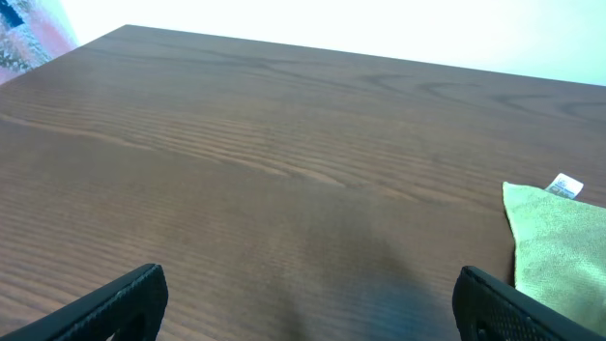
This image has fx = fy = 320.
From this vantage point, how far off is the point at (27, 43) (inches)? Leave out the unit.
27.0

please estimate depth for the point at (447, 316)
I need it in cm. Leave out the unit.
23.0

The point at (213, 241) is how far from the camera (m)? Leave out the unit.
0.275

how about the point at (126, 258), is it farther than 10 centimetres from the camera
yes

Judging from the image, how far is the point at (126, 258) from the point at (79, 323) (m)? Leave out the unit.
0.227

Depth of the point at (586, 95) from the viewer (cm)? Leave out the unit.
49.1

